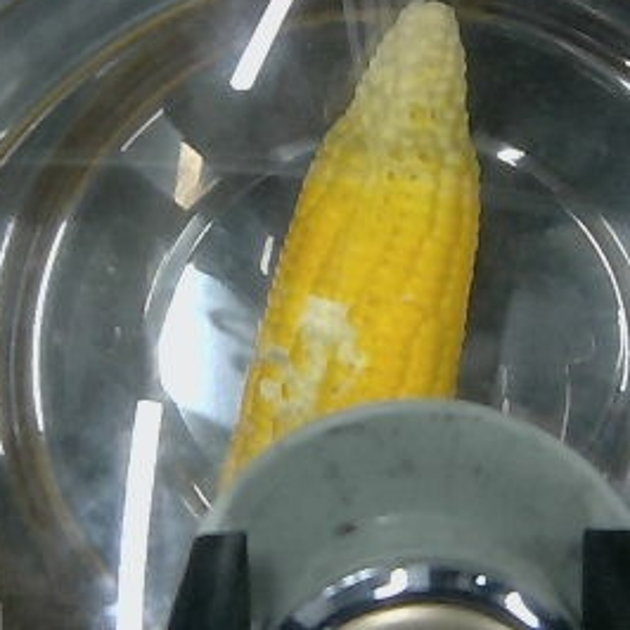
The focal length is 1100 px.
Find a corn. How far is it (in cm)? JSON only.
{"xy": [365, 311], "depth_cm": 23.8}
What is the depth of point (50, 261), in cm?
25.6
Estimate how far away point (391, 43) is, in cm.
24.3
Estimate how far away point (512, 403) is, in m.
0.297
